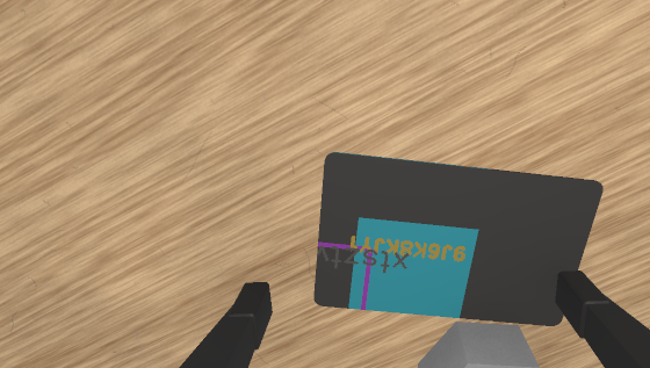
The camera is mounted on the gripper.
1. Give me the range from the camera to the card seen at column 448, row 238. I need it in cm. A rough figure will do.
13 centimetres
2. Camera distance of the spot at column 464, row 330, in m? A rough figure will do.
0.14 metres
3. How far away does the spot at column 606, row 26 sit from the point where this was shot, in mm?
109 millimetres
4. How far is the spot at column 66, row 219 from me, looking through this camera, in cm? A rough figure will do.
15 centimetres
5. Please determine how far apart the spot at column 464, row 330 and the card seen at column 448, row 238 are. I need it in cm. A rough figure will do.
3 centimetres
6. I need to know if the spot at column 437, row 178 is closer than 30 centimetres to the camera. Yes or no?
yes
